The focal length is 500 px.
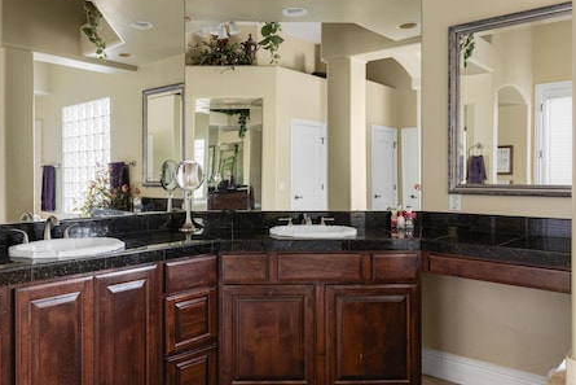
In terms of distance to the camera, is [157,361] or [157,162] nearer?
[157,361]

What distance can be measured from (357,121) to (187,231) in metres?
1.27

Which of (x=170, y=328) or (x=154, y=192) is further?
(x=154, y=192)

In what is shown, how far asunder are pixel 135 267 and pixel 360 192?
5.11ft

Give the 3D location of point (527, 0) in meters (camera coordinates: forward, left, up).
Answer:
(2.78, -1.27, 1.03)

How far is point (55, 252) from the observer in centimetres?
193

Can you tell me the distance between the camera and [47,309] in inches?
72.6

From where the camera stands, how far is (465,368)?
3.08 meters

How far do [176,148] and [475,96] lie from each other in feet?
5.86

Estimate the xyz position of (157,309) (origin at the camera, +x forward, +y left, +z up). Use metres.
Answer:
(2.28, 0.60, -0.53)

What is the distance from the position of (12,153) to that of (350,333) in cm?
189

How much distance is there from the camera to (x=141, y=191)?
2909 mm

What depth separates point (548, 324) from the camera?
111 inches

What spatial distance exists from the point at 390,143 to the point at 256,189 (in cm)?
87

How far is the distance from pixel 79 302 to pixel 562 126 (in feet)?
8.05

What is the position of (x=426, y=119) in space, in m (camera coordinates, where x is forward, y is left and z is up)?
(3.14, -0.84, 0.44)

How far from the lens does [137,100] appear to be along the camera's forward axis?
114 inches

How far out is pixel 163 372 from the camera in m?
2.33

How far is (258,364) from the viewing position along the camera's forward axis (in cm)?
260

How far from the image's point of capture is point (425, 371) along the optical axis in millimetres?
3220

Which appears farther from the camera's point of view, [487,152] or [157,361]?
[487,152]
